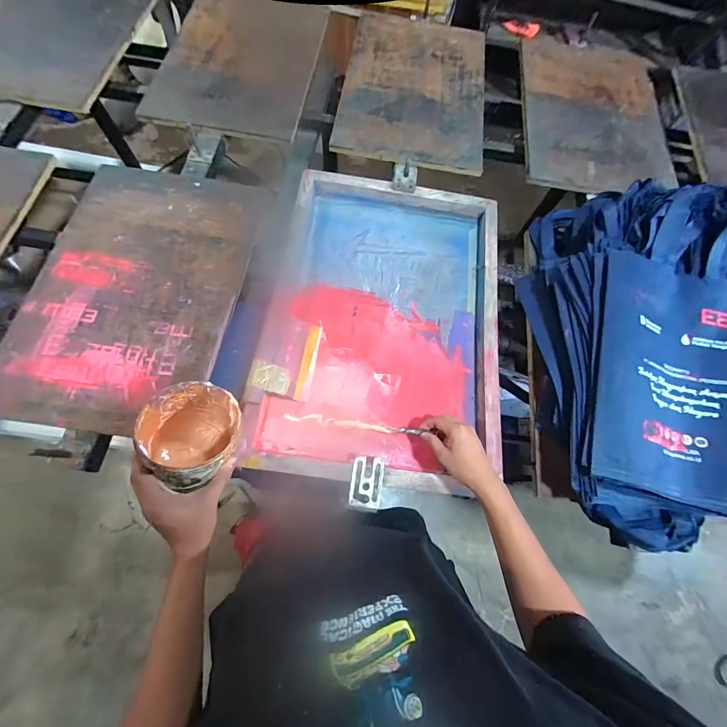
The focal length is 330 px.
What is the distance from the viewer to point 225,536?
1.288 m

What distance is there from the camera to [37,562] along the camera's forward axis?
4.322 feet

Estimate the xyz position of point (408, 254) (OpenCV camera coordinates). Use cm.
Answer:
(10.1, -24.7, 75.8)

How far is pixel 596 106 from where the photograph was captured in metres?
0.961

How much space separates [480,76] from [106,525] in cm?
210.5

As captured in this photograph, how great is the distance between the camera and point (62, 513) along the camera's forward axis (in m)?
1.377

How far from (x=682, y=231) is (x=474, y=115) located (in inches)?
25.21

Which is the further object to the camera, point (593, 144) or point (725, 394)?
point (593, 144)

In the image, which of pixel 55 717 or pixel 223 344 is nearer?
pixel 223 344

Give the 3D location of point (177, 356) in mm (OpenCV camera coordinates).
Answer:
(-359, -14, 645)

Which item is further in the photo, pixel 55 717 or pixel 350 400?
pixel 55 717

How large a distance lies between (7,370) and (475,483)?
851mm

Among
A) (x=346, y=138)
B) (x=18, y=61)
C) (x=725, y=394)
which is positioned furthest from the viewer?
(x=18, y=61)

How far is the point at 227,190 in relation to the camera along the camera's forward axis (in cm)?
78.7

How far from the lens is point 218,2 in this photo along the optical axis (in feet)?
3.485

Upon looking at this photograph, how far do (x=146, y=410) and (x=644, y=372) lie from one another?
77.7 cm

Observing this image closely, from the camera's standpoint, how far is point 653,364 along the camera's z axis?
0.575 m

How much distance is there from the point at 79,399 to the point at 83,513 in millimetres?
1135

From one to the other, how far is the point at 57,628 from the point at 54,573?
0.620 feet

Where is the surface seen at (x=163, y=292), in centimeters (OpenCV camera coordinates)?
(-41.4, -14.8, 69.3)

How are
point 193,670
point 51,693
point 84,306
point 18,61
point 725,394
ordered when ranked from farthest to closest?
1. point 51,693
2. point 18,61
3. point 84,306
4. point 725,394
5. point 193,670

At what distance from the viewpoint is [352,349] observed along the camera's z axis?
667mm

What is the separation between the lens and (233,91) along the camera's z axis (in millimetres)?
930
